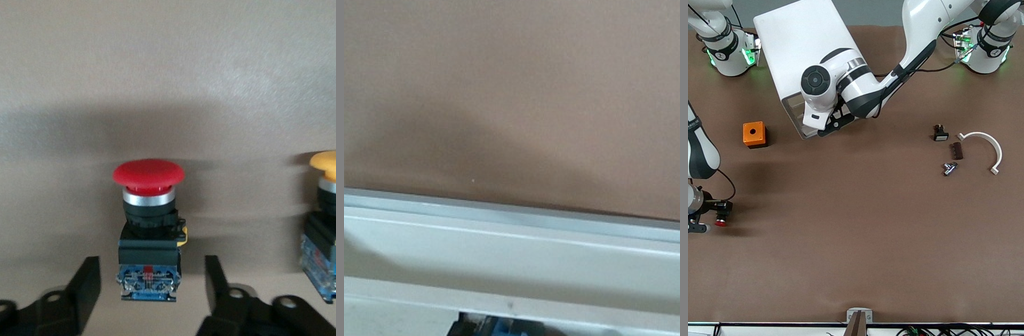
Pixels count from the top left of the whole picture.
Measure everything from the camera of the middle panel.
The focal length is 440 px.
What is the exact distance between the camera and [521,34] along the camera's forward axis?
23.3cm

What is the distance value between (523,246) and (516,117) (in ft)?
0.237

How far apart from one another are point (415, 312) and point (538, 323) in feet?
0.175

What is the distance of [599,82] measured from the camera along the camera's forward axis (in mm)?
232

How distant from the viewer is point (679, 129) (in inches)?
9.07

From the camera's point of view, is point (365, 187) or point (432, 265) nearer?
point (432, 265)

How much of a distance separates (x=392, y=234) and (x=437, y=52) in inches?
4.14

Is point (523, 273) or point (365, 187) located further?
point (365, 187)

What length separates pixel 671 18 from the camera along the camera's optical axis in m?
0.213

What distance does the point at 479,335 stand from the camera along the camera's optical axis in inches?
6.92

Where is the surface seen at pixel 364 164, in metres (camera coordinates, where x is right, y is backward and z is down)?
(-0.089, -0.282, -0.002)

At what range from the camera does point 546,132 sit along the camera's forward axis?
248 mm

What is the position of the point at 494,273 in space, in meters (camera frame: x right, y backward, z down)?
(-0.010, -0.256, 0.061)

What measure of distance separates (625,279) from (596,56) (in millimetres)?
121

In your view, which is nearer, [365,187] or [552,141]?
[552,141]

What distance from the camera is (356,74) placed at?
26.2 cm

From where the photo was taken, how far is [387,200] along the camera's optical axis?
0.875 feet
